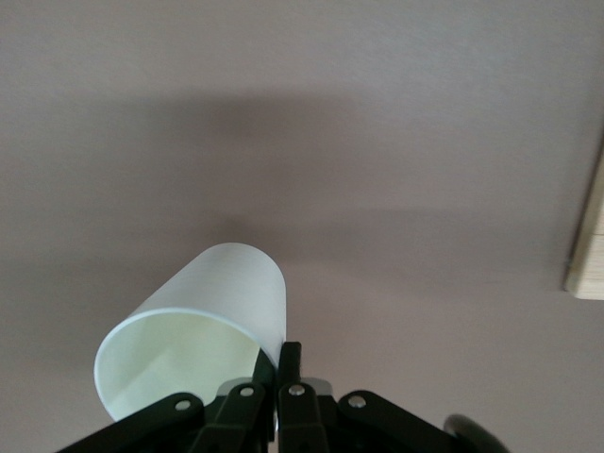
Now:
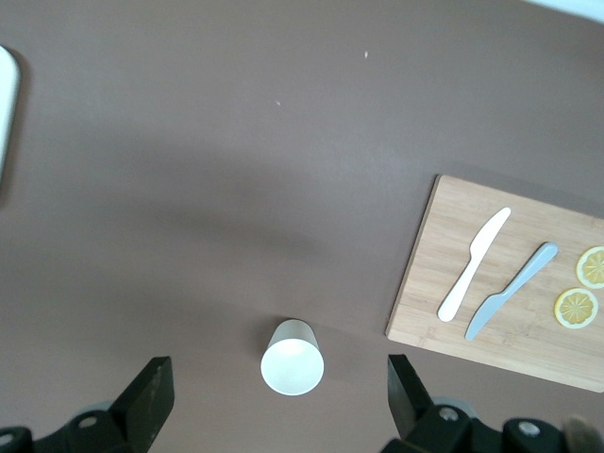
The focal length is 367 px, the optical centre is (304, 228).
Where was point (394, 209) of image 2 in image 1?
[562, 53]
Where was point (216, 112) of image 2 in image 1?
out of view
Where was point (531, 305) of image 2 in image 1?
out of view
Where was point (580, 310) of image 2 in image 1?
out of view
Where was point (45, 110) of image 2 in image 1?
out of view
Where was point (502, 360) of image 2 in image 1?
out of view
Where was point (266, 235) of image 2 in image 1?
[324, 171]
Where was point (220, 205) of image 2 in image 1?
[231, 139]
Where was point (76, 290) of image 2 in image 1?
[71, 322]
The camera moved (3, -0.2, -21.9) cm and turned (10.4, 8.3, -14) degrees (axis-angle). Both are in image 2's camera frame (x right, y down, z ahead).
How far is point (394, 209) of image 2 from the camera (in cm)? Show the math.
In image 1: (562, 53)
Lens distortion: small
Corrected for the turn = (562, 53) rotated by (-10.4, -8.3, 14) degrees = (501, 191)
Parallax in x = 501 − 394 = 107 px
Pixels from centre = 501 − 304 = 197 px
Depth = (focal length × move right − pixels from centre × move ahead) / parallax = (367 × 3 − 197 × (-21.9)) / 107 = (1101 − (-4314.3)) / 107 = 5415.3 / 107 = 50.6 cm
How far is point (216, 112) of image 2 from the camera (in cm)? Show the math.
In image 1: out of view, so can't triangulate
Depth ≈ 47.5 cm
